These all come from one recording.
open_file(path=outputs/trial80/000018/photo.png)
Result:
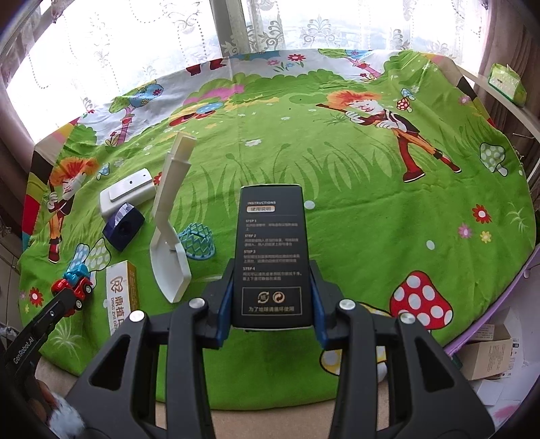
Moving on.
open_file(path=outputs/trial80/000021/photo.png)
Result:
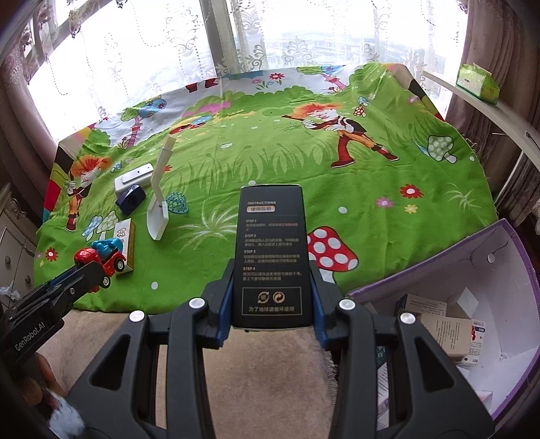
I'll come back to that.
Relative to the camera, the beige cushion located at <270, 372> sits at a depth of 11.0 cm.
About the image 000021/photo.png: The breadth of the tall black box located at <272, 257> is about 3.7 cm.
